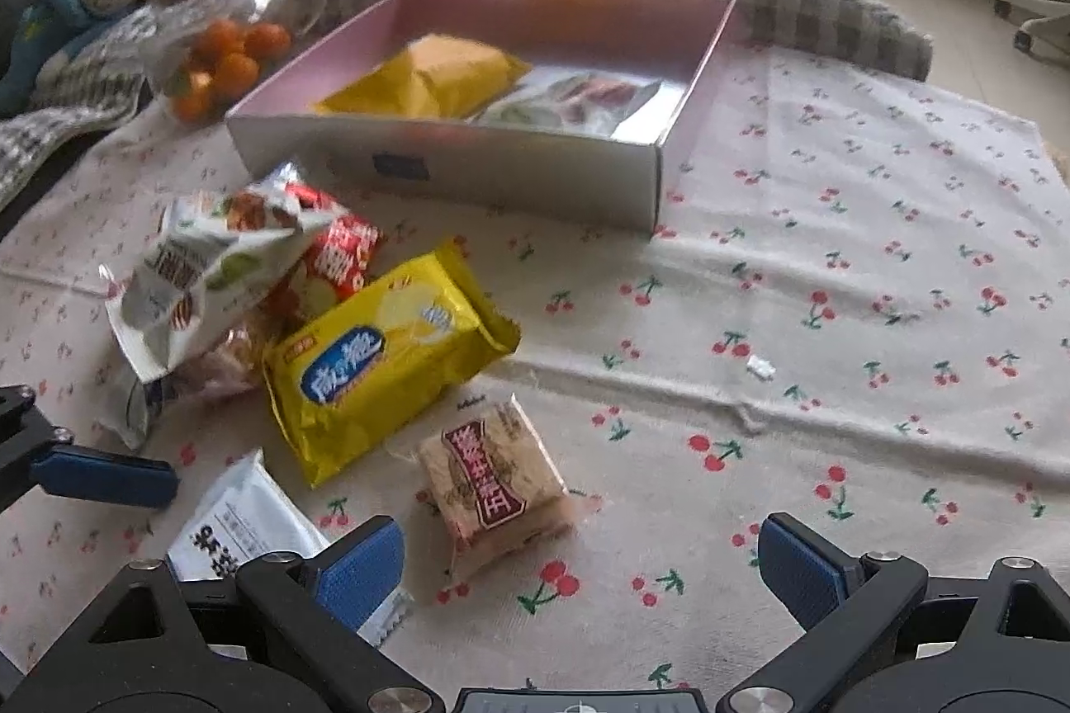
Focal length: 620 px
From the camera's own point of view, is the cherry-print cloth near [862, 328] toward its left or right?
right
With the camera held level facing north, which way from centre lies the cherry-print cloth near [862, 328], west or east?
east
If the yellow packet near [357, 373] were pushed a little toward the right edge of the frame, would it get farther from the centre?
no
